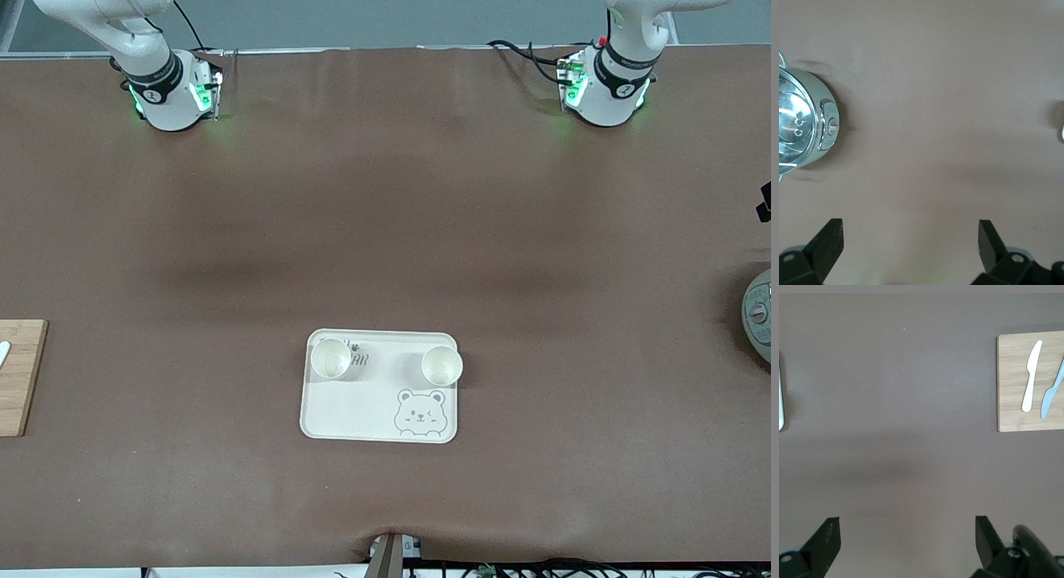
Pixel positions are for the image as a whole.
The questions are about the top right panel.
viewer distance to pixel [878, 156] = 636 mm.
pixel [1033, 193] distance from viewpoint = 640 mm.
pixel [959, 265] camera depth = 684 mm.
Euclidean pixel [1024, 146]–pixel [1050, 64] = 219 mm.
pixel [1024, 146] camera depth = 619 mm.
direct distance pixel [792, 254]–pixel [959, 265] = 674 mm.
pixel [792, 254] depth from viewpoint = 116 mm.
